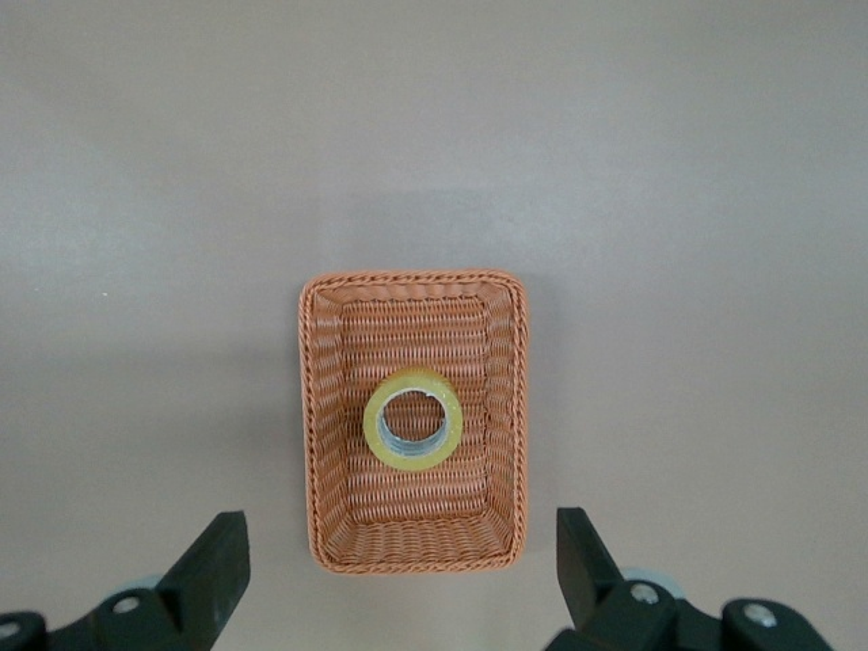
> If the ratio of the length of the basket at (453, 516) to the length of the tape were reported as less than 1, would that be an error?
Yes.
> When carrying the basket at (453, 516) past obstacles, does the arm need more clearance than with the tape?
Yes.
